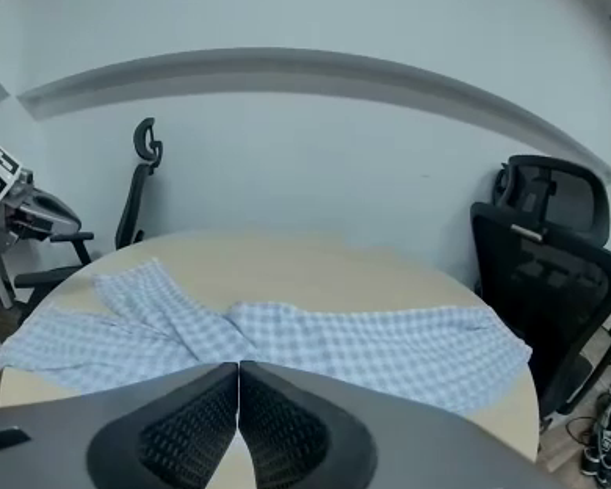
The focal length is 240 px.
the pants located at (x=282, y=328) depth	13.6 inches.
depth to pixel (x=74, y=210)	37.7 inches.
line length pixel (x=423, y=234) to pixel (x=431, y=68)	34.0 inches.
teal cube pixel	Not in the image.
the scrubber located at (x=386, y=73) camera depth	Not in view.
